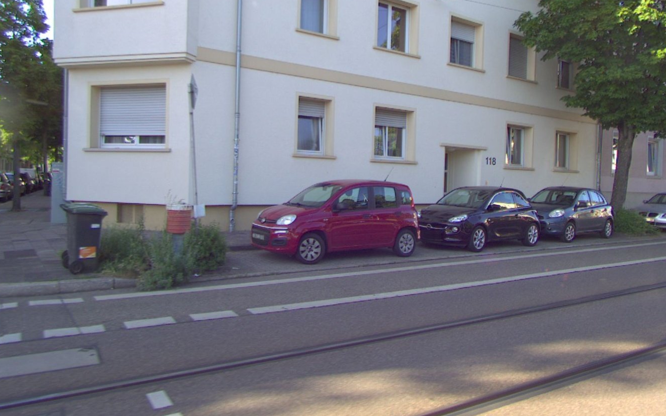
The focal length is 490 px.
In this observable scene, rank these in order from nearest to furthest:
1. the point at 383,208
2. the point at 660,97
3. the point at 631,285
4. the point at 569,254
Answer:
the point at 631,285
the point at 383,208
the point at 569,254
the point at 660,97

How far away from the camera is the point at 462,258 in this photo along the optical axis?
10.2m

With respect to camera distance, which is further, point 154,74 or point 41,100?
point 41,100

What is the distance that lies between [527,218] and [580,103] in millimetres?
6614

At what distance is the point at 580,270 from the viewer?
874cm

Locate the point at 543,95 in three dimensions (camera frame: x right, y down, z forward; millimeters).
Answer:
(8100, -4182, 19157)

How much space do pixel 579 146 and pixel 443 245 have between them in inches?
483

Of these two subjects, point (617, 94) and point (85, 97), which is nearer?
point (85, 97)

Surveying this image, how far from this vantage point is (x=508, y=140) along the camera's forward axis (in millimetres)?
18789

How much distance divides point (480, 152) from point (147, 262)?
506 inches

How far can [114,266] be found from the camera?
7151 millimetres

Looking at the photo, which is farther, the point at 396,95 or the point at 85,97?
the point at 396,95

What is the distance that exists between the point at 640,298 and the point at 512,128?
1353 cm

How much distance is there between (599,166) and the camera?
22.3 meters

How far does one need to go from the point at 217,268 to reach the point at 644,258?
28.2ft

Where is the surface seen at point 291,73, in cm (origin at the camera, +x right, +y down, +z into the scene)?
(-108, -336, 1264)

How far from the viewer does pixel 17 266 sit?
697cm

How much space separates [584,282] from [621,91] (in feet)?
32.9

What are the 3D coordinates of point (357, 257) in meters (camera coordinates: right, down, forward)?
(0.46, 0.92, 9.69)

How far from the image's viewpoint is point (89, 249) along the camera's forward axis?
705 cm

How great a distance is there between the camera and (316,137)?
1368cm

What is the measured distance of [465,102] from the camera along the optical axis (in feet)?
54.4

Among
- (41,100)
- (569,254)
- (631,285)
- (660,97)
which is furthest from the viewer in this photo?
(41,100)
